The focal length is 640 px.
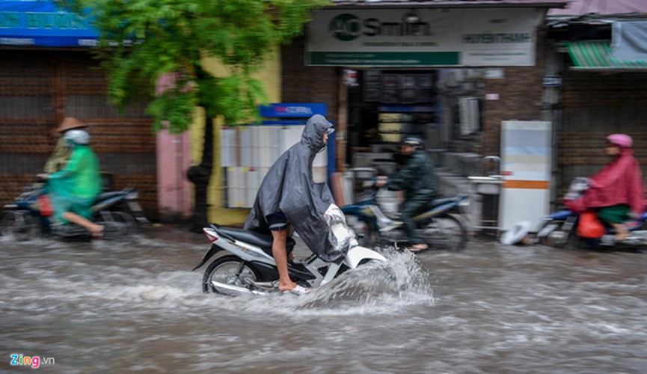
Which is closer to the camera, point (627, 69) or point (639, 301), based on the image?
point (639, 301)

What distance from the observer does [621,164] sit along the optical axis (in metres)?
8.44

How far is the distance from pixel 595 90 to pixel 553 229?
2.28m

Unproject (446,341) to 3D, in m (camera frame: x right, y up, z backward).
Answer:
(0.99, -1.23, -5.14)

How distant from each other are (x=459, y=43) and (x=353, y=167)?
291 cm

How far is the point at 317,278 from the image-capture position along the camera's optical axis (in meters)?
6.03

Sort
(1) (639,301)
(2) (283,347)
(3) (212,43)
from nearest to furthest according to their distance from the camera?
(2) (283,347) < (1) (639,301) < (3) (212,43)

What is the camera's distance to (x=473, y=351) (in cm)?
493

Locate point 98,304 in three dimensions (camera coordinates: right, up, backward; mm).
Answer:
(-2120, -1109, -6055)

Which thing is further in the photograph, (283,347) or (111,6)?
(111,6)

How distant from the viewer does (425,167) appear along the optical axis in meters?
8.12

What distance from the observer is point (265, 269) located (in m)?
5.96

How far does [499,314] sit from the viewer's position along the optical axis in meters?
5.86

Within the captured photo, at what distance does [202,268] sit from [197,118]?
10.7 ft

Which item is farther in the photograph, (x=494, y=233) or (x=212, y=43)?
(x=494, y=233)

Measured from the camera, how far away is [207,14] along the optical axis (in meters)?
7.61

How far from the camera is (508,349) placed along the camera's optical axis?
4984mm

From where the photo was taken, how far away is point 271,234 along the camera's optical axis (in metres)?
6.04

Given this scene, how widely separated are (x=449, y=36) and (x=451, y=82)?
306cm

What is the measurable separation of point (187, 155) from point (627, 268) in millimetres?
6470

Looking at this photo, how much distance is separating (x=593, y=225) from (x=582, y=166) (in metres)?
1.46

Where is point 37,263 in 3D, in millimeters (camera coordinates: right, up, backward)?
(-3430, -920, -7719)

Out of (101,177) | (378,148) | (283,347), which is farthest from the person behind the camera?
(378,148)
